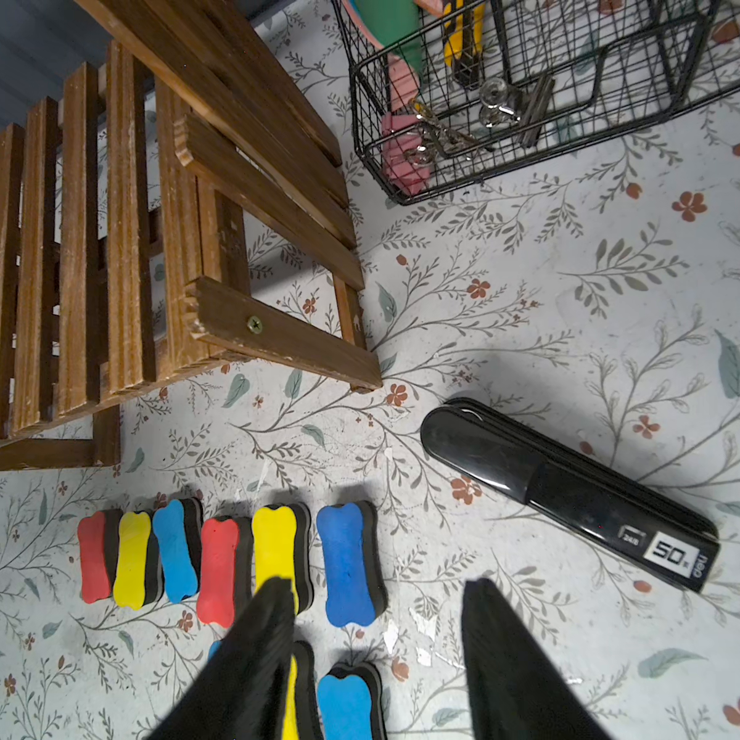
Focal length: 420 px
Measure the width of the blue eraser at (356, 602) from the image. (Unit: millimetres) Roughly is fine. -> approximately 35 mm
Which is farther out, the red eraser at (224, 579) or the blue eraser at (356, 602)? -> the red eraser
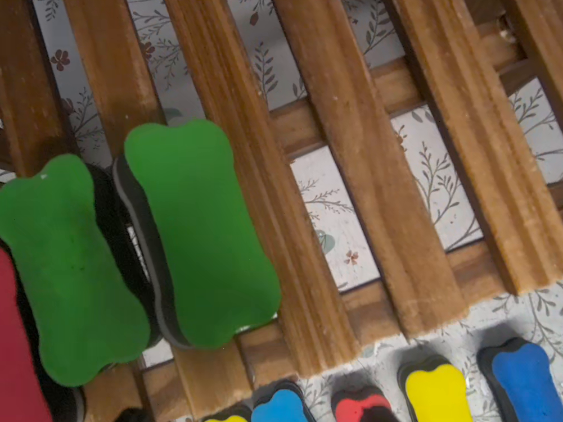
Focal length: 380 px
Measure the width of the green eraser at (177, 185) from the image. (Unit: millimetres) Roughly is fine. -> approximately 38 mm
